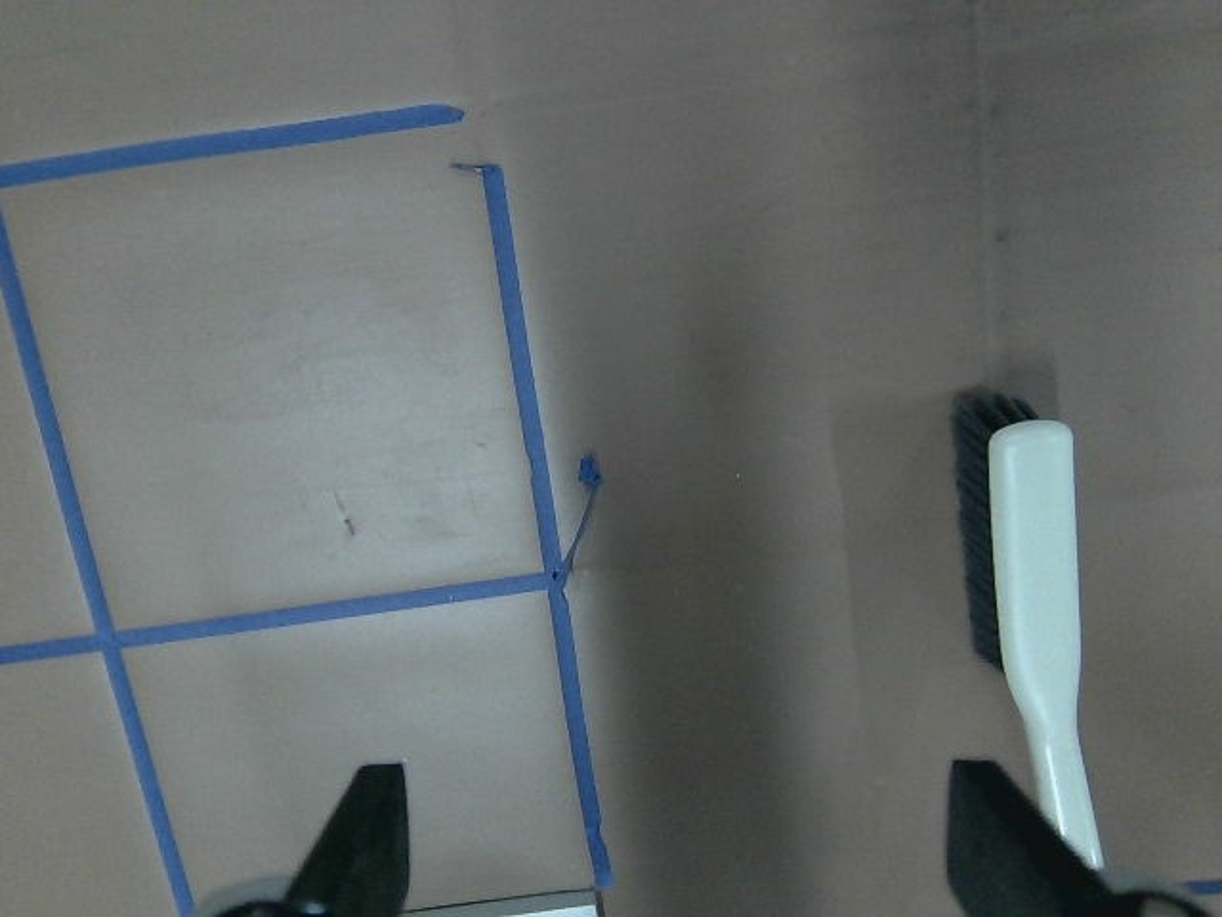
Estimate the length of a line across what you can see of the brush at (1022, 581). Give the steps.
Real size ≈ 20.2 cm
Edge pixels: (1010, 397), (1037, 794)
Apparent size = √((1037 − 1010)² + (794 − 397)²) = 398 px
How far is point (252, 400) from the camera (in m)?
0.447
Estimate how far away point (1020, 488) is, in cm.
41.3
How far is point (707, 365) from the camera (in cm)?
45.2
